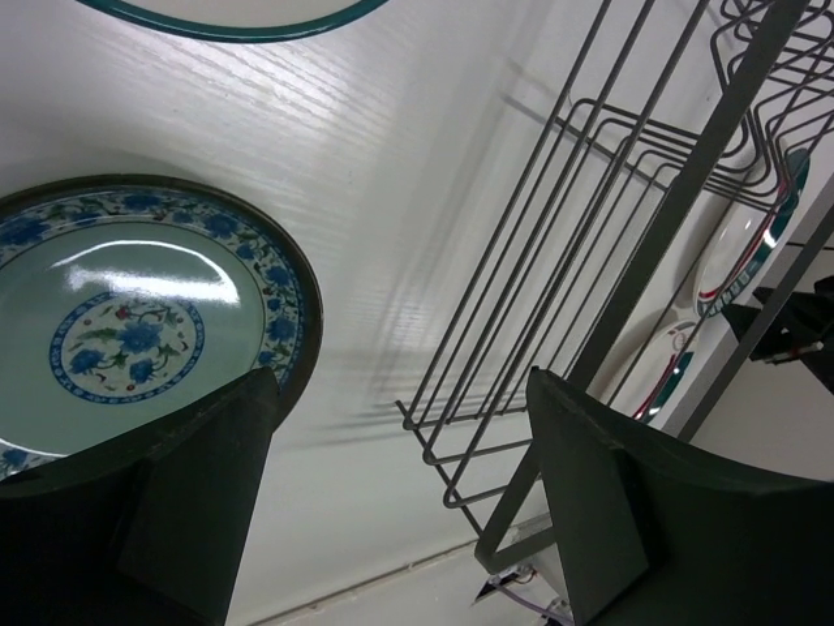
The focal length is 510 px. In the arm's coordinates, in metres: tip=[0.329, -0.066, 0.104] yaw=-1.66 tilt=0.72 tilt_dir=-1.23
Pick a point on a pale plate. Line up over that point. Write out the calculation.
Pale plate: at (151, 287)
Where the gripper would land: (266, 262)
Gap right in the image ≈ -0.042 m
Gap up in the image ≈ 0.000 m
Image right, in the arm's axes = (cos(yaw), sin(yaw)) = (cos(-1.66), sin(-1.66)) = (-0.089, -0.996)
Image up, in the arm's axes = (-sin(yaw), cos(yaw)) = (0.996, -0.089)
Move = gap right · image right + gap up · image up = -0.042 · (-0.089, -0.996) + 0.000 · (0.996, -0.089) = (0.004, 0.042) m
Target = tip + move = (0.329, -0.066) + (0.004, 0.042) = (0.333, -0.024) m
Distance to move = √(0.004² + 0.042²) = 0.042 m
Lined up before the move (within 0.02 m)? 0.042 ≥ 0.02, so no
